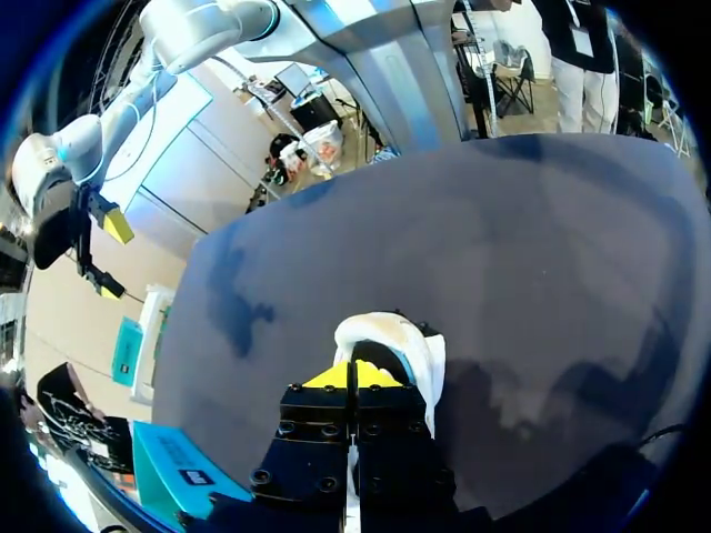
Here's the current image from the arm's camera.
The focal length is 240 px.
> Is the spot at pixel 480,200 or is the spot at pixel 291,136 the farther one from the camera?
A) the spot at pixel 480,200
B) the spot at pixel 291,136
B) the spot at pixel 291,136
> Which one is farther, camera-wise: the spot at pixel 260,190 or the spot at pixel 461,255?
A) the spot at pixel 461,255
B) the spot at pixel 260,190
B) the spot at pixel 260,190
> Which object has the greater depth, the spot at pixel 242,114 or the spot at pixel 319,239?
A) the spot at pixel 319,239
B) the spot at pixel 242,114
B) the spot at pixel 242,114
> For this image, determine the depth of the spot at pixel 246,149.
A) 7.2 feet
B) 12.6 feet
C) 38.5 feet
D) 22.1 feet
A) 7.2 feet
